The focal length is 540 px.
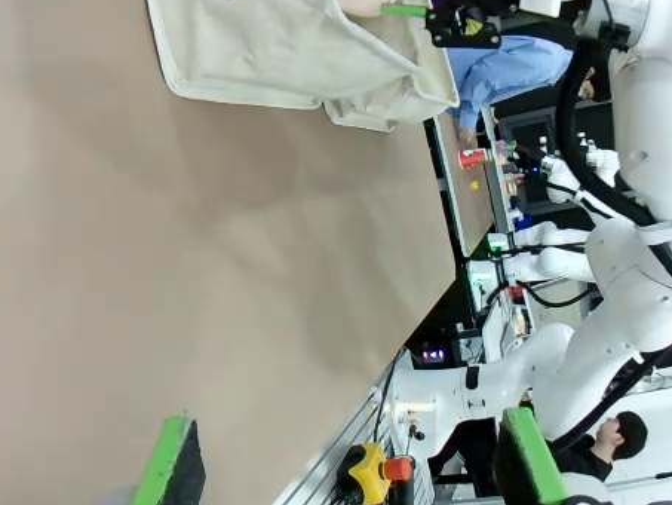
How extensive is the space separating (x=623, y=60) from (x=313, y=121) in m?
0.342

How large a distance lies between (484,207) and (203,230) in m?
2.674

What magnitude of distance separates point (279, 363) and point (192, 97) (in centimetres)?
22.8

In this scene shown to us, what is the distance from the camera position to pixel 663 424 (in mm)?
3231

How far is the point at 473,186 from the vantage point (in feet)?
8.895

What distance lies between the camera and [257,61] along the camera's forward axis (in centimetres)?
36.1

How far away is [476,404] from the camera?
3.311ft

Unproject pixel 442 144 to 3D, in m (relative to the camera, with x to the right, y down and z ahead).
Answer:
(0.432, -0.439, 2.131)

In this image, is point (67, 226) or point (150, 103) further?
point (150, 103)

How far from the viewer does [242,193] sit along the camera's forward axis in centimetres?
44.0

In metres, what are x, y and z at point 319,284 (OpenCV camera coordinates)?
(-0.017, 0.032, 0.545)

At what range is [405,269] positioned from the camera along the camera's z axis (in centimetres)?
82.4

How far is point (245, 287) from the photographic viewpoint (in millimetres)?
421

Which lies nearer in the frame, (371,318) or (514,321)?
(371,318)

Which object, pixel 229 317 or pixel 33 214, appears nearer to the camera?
pixel 33 214

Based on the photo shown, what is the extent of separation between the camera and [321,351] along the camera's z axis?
1.698 feet

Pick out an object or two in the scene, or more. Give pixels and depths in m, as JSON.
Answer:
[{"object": "basket", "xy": [270, 33], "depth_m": 0.343}]

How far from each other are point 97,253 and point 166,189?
8.3 cm
